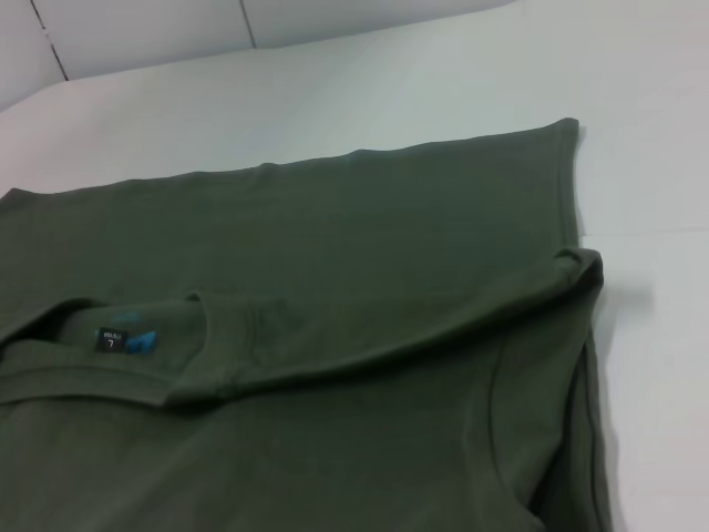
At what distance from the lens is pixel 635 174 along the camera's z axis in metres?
0.436

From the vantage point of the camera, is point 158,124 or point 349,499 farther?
point 158,124

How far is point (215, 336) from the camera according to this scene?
0.379 metres

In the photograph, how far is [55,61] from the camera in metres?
1.125

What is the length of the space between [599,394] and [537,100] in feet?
1.206

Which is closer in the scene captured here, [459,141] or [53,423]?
[53,423]

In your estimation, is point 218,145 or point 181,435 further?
point 218,145

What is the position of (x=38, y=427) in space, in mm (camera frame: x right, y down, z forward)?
(-165, 81, 346)

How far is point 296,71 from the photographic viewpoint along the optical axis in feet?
2.819

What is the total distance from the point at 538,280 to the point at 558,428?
0.308 ft

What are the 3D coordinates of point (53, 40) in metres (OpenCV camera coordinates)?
(-0.499, -0.370, 1.101)

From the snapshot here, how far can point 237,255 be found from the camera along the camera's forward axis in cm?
46.4

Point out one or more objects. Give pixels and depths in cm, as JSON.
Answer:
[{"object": "shirt", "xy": [366, 243], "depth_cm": 43.8}, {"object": "label", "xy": [112, 340], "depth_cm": 40.0}, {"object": "folded sleeve", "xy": [576, 273], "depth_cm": 33.9}]

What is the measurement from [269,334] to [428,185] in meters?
0.183

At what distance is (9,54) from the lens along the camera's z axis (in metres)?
1.055

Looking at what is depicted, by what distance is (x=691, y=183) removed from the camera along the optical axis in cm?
41.1

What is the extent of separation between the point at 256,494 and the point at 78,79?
1.039 meters

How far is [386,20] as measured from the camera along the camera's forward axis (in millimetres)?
914
